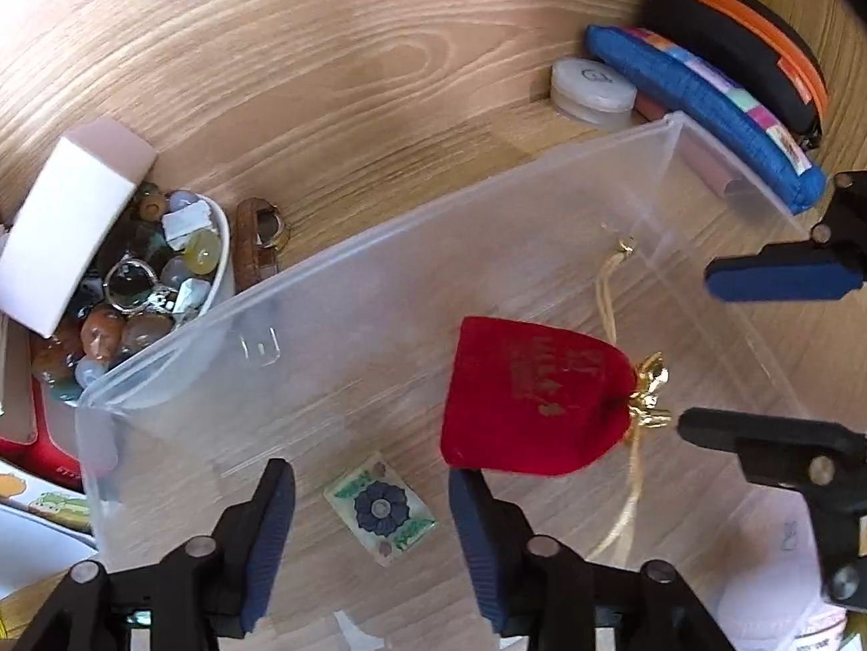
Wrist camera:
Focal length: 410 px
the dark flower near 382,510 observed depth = 0.134 m.
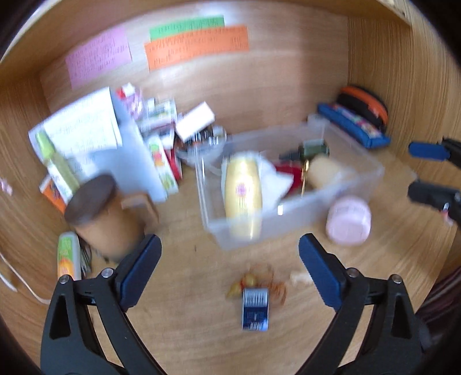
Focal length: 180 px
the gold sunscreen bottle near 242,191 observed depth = 0.219 m.
